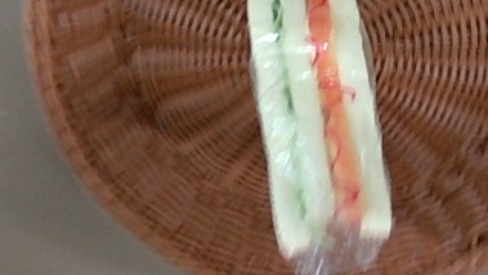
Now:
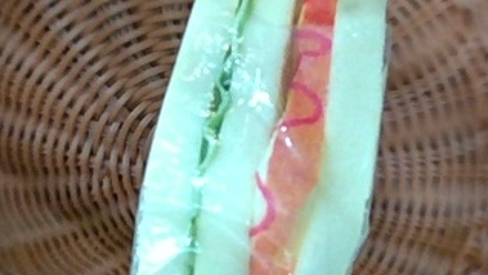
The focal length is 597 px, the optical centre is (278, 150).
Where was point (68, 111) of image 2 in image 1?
[205, 37]
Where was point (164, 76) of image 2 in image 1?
out of view
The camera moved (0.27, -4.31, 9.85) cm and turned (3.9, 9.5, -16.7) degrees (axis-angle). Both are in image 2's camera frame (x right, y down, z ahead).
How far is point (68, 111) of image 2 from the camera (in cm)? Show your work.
Match in image 1: (205, 37)
Lens distortion: small
Without the rotation = (205, 37) rotated by (-3.9, -9.5, 16.7) degrees = (135, 44)
Disparity in x = 135 - 68 = 67 px
Pixels from centre = 135 - 278 = -143 px
Depth = (focal length * move right - pixels from centre * move ahead) / disparity = (597 * 0.27 - (-143) * 9.85) / 67 = (161.19 - (-1408.55)) / 67 = 1569.74 / 67 = 23.4 cm
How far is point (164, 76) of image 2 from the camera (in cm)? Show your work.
Match in image 1: out of view, so can't triangulate
Estimated depth ≈ 22.5 cm
